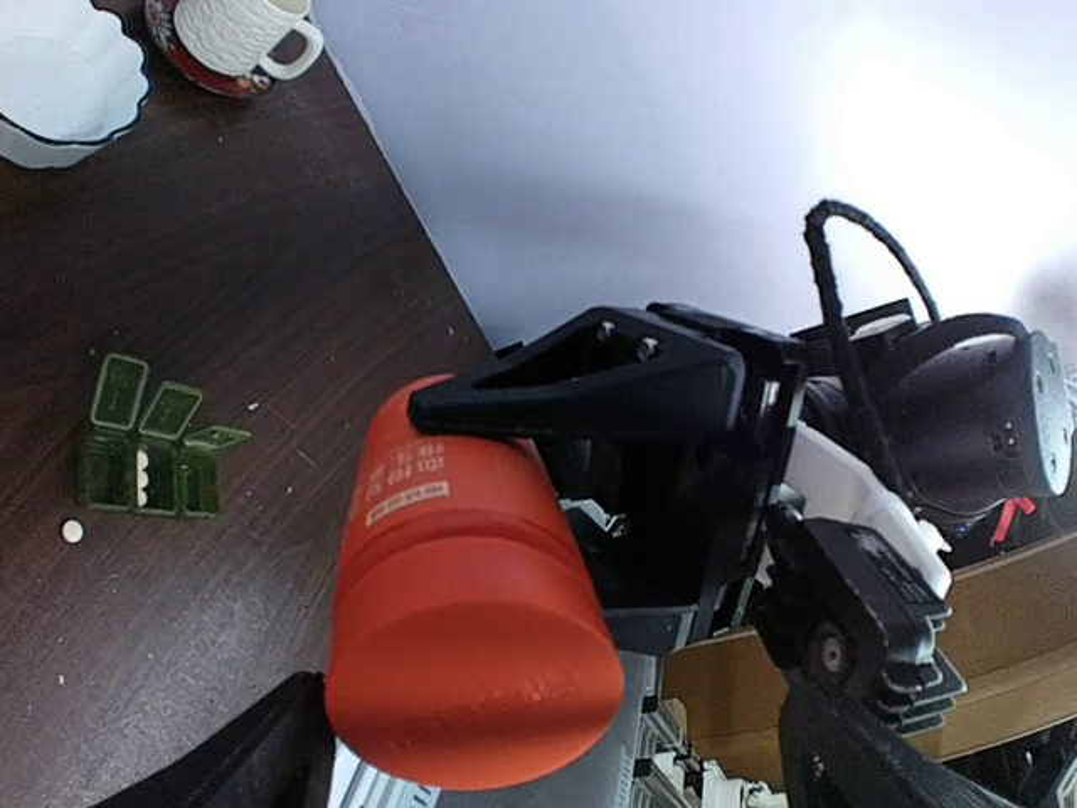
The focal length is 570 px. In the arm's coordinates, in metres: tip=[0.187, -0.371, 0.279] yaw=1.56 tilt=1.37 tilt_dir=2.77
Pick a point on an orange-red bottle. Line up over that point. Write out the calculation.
Orange-red bottle: at (477, 677)
Where the gripper would land: (559, 715)
Offset right in the picture ≈ -0.021 m
Offset up in the picture ≈ 0.002 m
Picture right, in the arm's axes = (cos(yaw), sin(yaw)) = (cos(1.56), sin(1.56)) = (0.011, 1.000)
Picture up, in the arm's axes = (-sin(yaw), cos(yaw)) = (-1.000, 0.011)
Move = offset right * picture right + offset up * picture up = -0.021 * (0.011, 1.000) + 0.002 * (-1.000, 0.011) = (-0.002, -0.021) m
Goal = tip + move = (0.187, -0.371) + (-0.002, -0.021) = (0.185, -0.392) m
Length of the move = sqrt((-0.002)^2 + (-0.021)^2) = 0.021 m
Lined up before moving (within 0.02 m)? 0.021 >= 0.02, so no
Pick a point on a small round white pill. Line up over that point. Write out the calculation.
Small round white pill: at (73, 531)
Where the gripper would land: (559, 715)
Offset right in the picture ≈ -0.048 m
Offset up in the picture ≈ 0.077 m
Picture right, in the arm's axes = (cos(yaw), sin(yaw)) = (cos(1.56), sin(1.56)) = (0.011, 1.000)
Picture up, in the arm's axes = (-sin(yaw), cos(yaw)) = (-1.000, 0.011)
Move = offset right * picture right + offset up * picture up = -0.048 * (0.011, 1.000) + 0.077 * (-1.000, 0.011) = (-0.078, -0.047) m
Goal = tip + move = (0.187, -0.371) + (-0.078, -0.047) = (0.109, -0.418) m
Length of the move = sqrt((-0.078)^2 + (-0.047)^2) = 0.091 m
Lined up before moving (within 0.02 m)? 0.091 >= 0.02, so no
